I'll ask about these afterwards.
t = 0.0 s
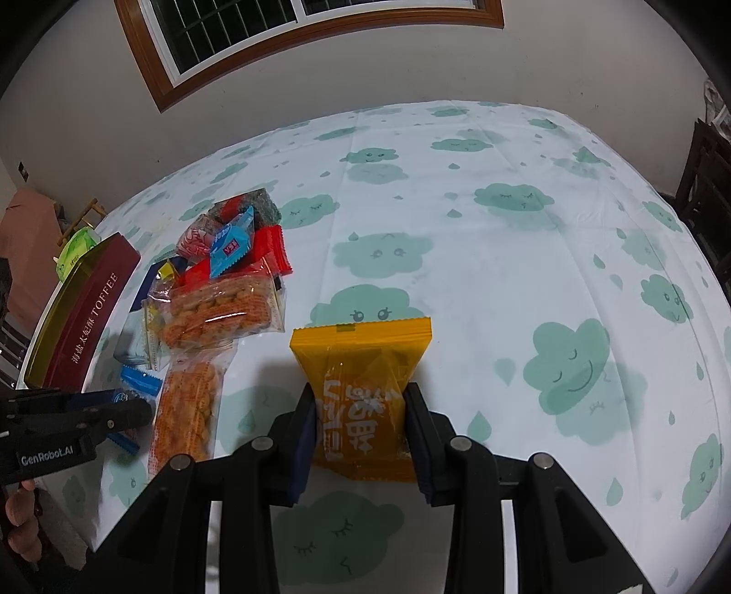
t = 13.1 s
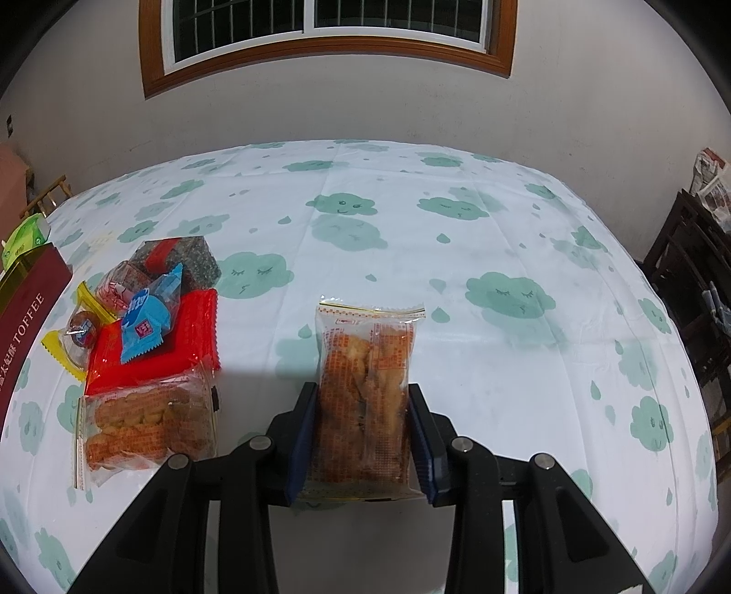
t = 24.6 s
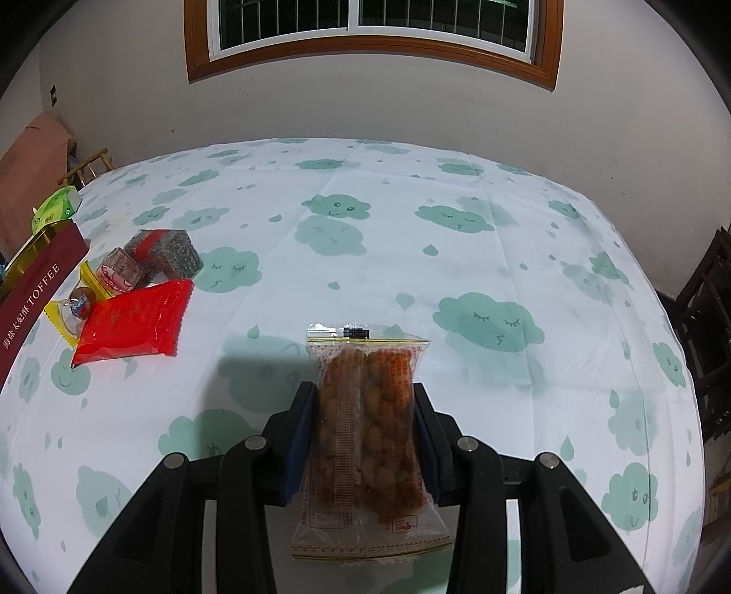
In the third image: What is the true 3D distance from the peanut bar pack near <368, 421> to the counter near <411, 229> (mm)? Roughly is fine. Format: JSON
{"answer_mm": 171}
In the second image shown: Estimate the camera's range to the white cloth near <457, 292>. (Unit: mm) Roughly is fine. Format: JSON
{"answer_mm": 177}
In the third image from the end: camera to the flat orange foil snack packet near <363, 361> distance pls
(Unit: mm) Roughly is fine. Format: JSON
{"answer_mm": 113}
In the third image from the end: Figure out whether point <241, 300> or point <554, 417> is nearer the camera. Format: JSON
{"answer": "point <554, 417>"}
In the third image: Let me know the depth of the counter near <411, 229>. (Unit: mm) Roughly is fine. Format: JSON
{"answer_mm": 222}
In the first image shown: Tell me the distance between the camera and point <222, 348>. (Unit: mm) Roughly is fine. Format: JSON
{"answer_mm": 161}
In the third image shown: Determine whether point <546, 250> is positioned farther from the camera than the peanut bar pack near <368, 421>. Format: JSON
{"answer": true}
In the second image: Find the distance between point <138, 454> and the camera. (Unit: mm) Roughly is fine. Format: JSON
{"answer_mm": 85}
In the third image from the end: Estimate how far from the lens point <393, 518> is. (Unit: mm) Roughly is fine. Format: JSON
{"answer_mm": 98}
